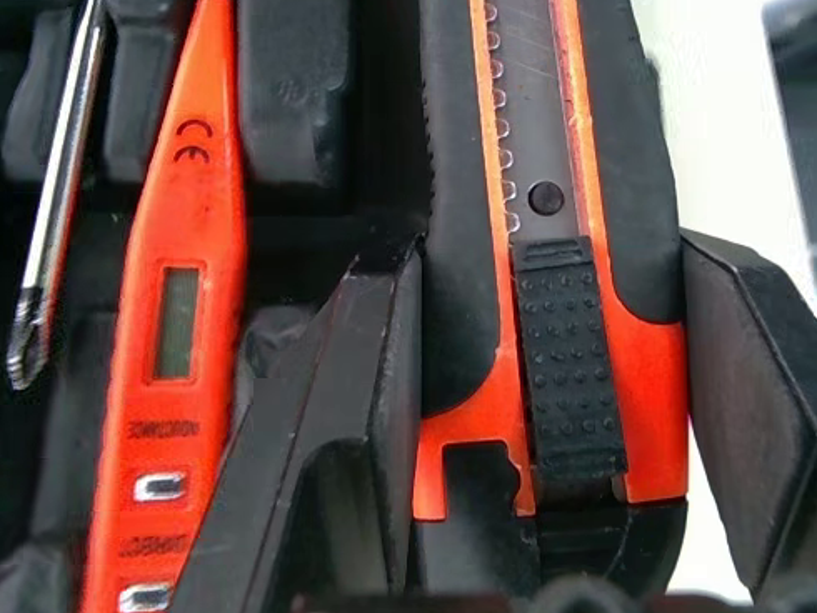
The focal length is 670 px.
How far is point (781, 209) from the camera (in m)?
0.14
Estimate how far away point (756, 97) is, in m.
0.15
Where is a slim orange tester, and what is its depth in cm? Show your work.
Pixel: (172, 318)
Opposite edges: (127, 259), (242, 274)
Span in pixels = √((242 − 127)² + (274 − 259)²) = 116 px
Real span ≈ 1.7 cm
Depth = focal length × real span / span in pixels = 670 × 1.7 / 116 = 9.8 cm
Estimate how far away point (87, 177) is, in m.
0.11
